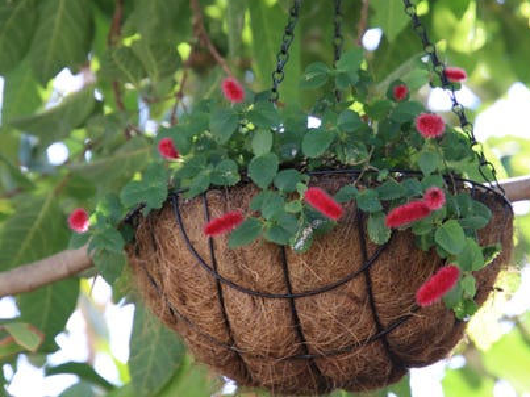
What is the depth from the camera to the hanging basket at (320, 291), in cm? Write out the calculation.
Edges: (127, 250), (510, 259)
Physical size parallel to the image plane ≈ 31.9 cm
Size in the image = sqrt((510 - 127)^2 + (259 - 250)^2) = 383 px
Focal length ≈ 2360 px
Depth = focal length * physical size / size in the image = 2360 * 31.9 / 383 = 196.6 cm
